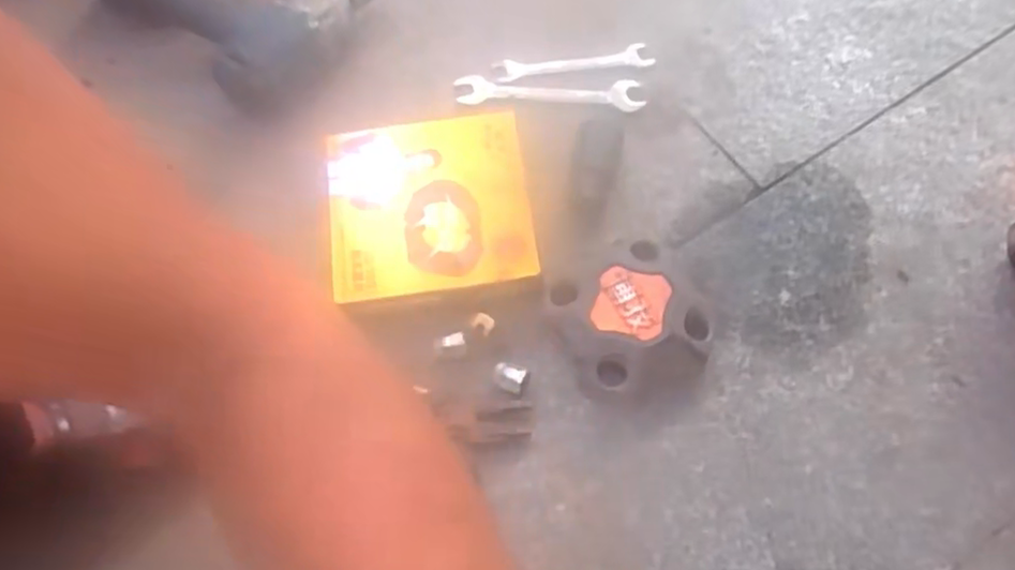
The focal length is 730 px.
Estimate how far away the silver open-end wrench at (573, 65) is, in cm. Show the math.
Edges: (493, 69), (654, 56)
True size parallel to the image plane ≈ 14.8 cm
Size in the image = √((654 − 493)² + (69 − 56)²) = 162 px
Distance = focal length × true size ÷ size in the image = 730 × 14.8 ÷ 162 = 66.7 cm
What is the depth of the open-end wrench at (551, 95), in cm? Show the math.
Edges: (455, 89), (647, 98)
True size parallel to the image plane ≈ 17.1 cm
Size in the image = √((647 − 455)² + (98 − 89)²) = 192 px
Distance = focal length × true size ÷ size in the image = 730 × 17.1 ÷ 192 = 65.0 cm
